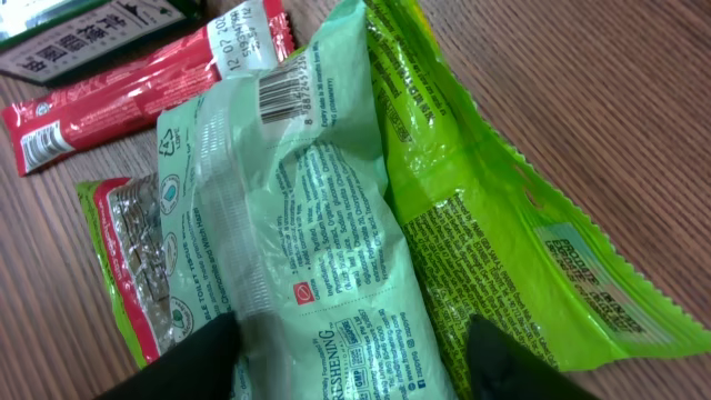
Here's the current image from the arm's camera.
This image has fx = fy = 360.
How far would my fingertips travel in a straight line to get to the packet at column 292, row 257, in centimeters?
About 2.5 cm.
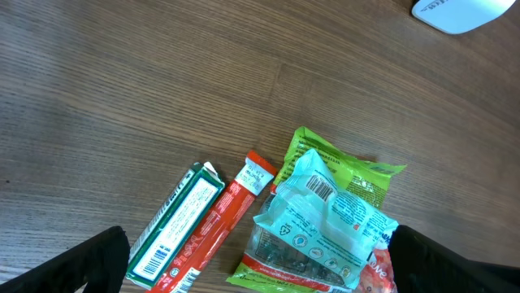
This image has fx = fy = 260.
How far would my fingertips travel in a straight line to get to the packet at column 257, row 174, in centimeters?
About 14.6 cm.
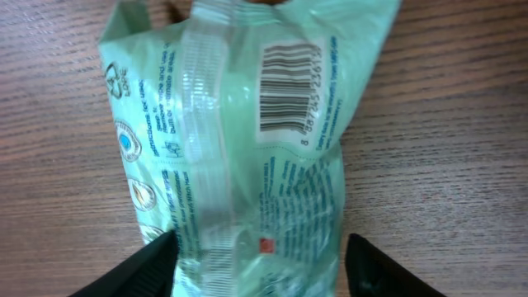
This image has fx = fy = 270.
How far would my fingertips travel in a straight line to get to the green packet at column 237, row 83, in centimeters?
About 5.9 cm.
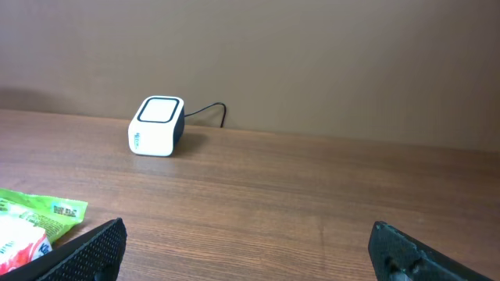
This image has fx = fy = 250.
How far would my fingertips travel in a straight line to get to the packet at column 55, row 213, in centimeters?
About 34.3 cm.
